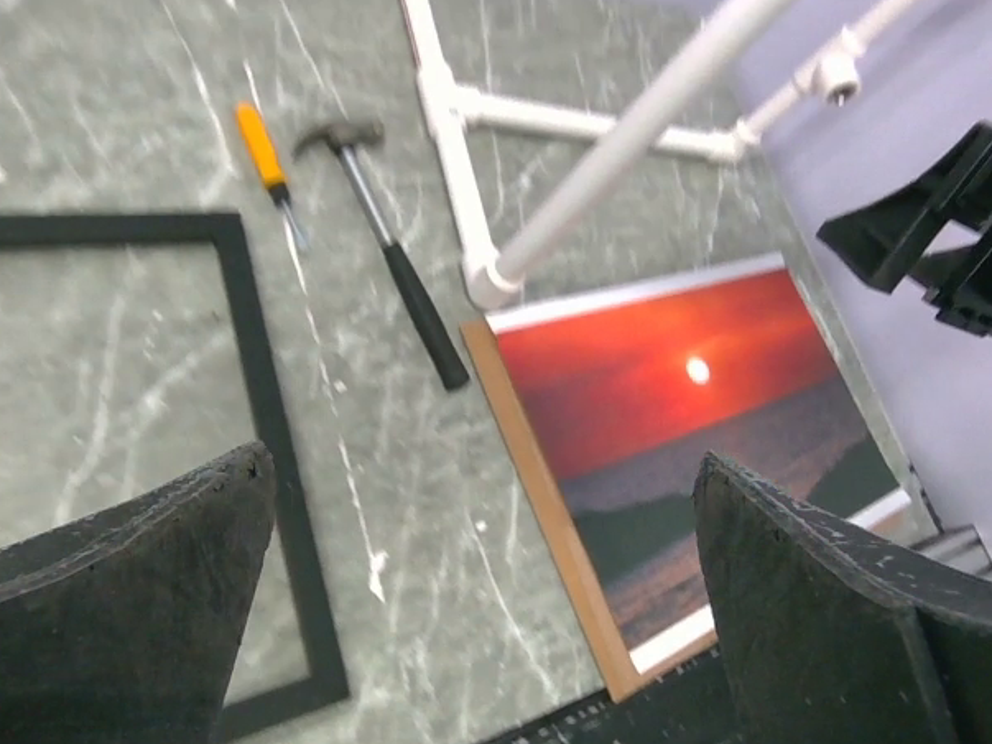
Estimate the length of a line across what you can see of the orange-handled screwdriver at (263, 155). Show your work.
True size ~ 12.6 cm
Endpoints: (241, 102), (303, 249)
Size in the image = sqrt((303 - 241)**2 + (249 - 102)**2) = 160 px
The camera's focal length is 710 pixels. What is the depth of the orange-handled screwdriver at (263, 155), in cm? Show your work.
Distance = focal length * true size / size in the image = 710 * 12.6 / 160 = 55.9 cm
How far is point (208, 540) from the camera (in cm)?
11.5
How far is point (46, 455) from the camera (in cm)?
40.9
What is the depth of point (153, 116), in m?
0.522
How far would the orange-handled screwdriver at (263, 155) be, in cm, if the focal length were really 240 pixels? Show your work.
Distance = focal length * true size / size in the image = 240 * 12.6 / 160 = 18.9 cm
